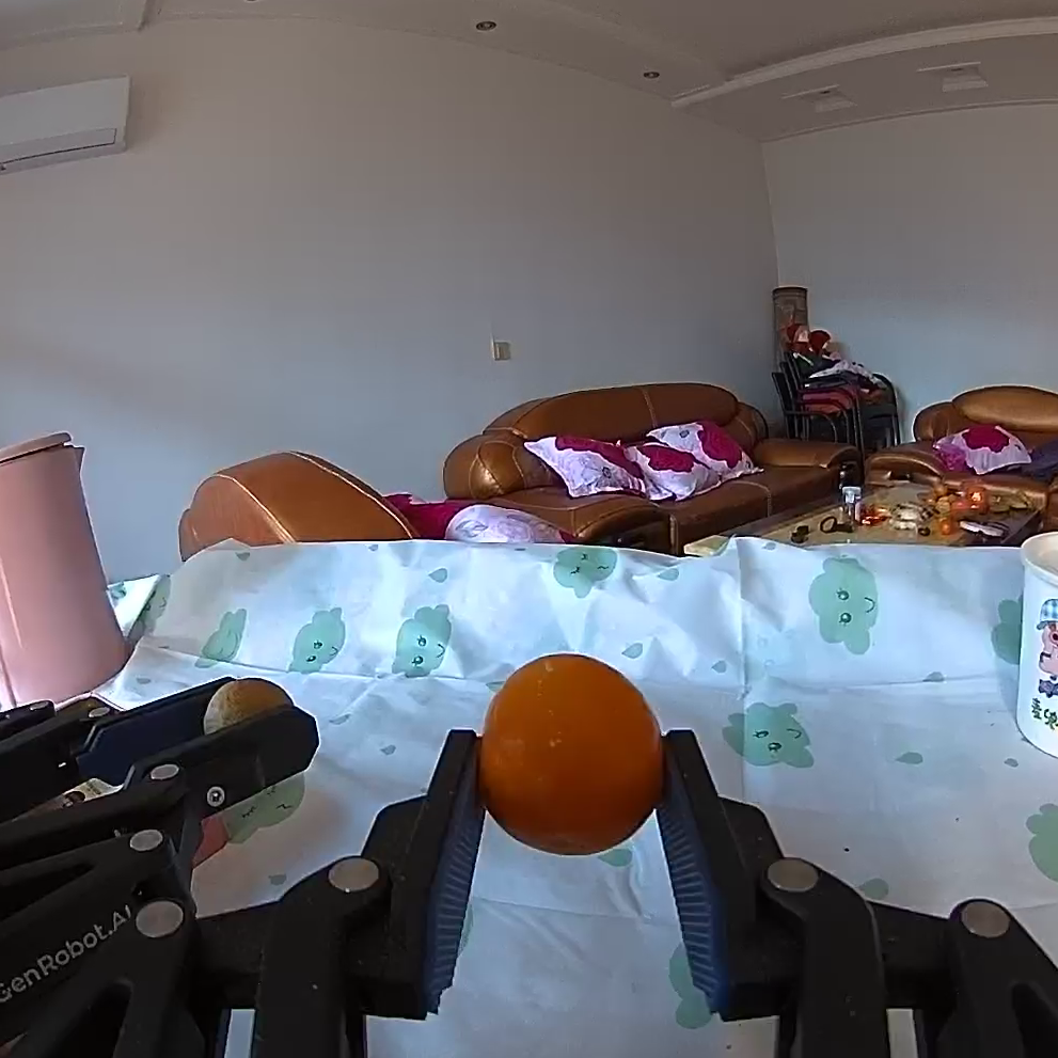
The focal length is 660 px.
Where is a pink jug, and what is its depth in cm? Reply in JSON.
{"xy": [32, 561], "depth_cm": 40.2}
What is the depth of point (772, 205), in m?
4.21
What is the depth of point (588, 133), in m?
3.10
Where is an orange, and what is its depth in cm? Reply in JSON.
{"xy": [571, 748], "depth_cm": 10.6}
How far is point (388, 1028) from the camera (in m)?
0.17
